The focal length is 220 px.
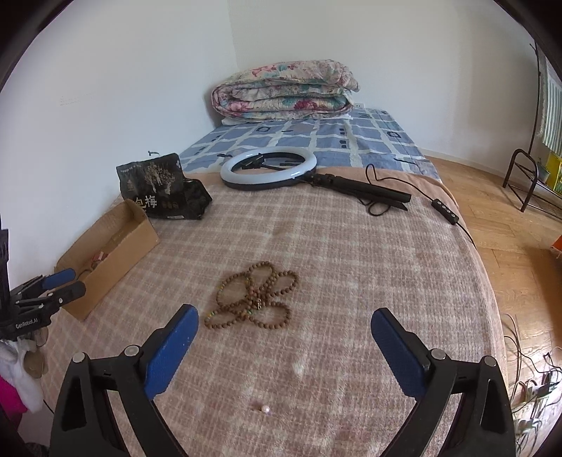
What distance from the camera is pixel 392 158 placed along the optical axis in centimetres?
57.2

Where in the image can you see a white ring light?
[268, 168]

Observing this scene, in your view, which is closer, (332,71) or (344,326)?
(344,326)

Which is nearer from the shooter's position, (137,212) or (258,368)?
(258,368)

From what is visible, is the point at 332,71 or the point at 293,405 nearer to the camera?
the point at 293,405

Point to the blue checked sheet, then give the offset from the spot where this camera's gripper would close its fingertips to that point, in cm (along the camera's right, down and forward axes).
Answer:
(369, 139), offset (33.1, -43.4, 58.4)

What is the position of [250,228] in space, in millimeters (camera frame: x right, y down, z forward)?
(-57, -26, 380)

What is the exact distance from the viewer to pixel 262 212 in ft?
1.35

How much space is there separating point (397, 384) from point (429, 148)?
1735 mm

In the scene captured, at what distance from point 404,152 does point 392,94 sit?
90.2 centimetres

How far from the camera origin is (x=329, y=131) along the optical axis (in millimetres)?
790

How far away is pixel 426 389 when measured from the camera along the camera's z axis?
4.7 centimetres

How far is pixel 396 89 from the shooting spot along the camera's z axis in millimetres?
1047

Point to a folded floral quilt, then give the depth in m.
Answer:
(284, 89), 0.873 m

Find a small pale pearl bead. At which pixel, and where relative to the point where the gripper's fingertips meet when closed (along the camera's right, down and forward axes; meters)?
(265, 409), offset (-0.018, 0.135, 0.047)

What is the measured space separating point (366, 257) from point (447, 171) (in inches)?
56.43

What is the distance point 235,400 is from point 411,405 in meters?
0.19

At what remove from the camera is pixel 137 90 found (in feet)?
1.72

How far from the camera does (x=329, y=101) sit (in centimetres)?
88.4

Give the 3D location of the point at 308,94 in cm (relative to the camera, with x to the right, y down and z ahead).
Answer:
(12.6, -72.6, 87.2)

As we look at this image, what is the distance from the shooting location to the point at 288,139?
2.486ft
